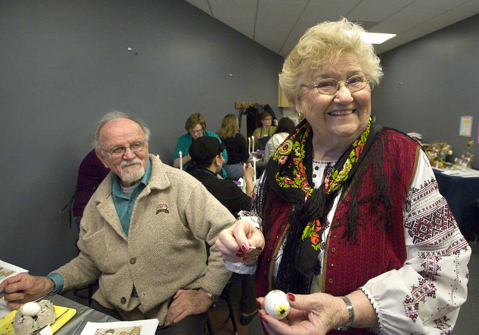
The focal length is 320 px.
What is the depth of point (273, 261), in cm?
71.0
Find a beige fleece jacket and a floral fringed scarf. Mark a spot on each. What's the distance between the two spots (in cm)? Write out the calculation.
Beige fleece jacket: at (150, 244), depth ~ 98.1 cm
Floral fringed scarf: at (309, 198), depth ~ 67.3 cm
Gap in the image plane ~ 44.7 cm
Depth gap = 98.1 - 67.3 = 30.8 cm
Total distance = sqrt(gap in the image plane**2 + depth gap**2) = sqrt(44.7**2 + 30.8**2) = 54.3 cm
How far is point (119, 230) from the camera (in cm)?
98.1
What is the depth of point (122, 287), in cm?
96.8
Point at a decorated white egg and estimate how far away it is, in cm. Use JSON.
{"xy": [277, 304], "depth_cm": 55.9}
